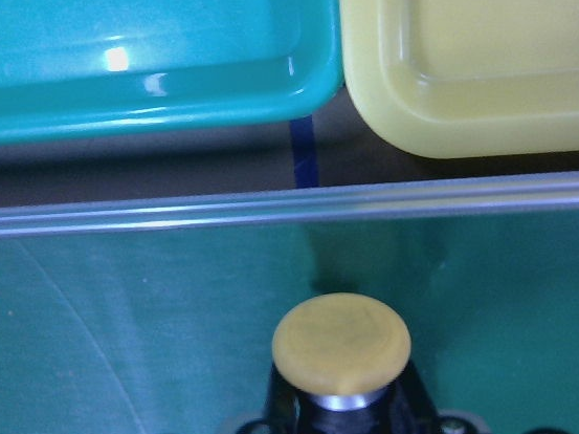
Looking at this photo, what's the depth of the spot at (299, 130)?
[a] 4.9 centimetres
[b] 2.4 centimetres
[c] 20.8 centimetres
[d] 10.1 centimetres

c

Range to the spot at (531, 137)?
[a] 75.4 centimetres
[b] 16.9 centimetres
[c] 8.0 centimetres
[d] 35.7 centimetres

b

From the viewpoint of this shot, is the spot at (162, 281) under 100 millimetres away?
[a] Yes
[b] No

b

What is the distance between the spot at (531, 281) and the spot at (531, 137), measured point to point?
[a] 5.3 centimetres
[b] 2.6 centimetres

a

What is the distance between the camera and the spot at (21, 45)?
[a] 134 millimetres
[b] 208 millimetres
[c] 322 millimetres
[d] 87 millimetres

b

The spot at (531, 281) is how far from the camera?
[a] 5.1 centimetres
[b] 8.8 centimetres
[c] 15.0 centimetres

c

